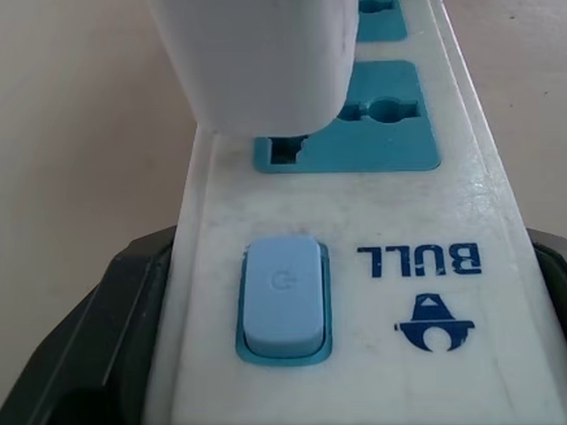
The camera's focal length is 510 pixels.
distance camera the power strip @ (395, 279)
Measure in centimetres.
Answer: approx. 7.6 centimetres
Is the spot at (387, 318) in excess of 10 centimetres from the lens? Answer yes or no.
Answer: no
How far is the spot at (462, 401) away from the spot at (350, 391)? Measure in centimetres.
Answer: approx. 1.4 centimetres
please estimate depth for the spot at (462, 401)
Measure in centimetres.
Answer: approx. 6.5 centimetres
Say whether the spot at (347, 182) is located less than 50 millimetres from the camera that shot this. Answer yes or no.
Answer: no
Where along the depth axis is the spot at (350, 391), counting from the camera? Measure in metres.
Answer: approx. 0.066 metres
